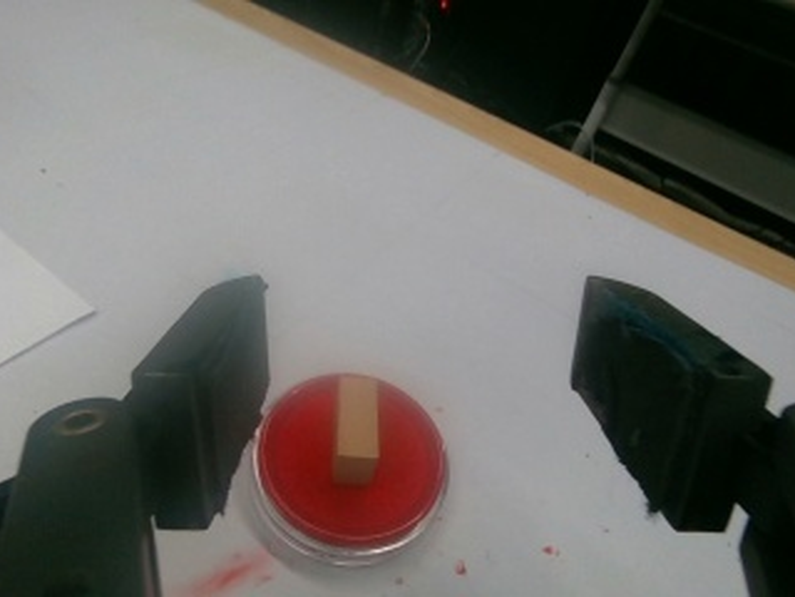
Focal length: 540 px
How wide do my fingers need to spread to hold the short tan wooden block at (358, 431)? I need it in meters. 0.015 meters
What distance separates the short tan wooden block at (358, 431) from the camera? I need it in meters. 0.197 meters
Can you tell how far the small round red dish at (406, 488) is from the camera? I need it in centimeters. 20.9 centimeters
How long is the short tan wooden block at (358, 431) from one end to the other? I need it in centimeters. 4.0 centimeters
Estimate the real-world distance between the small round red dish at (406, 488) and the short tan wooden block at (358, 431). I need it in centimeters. 3.3 centimeters
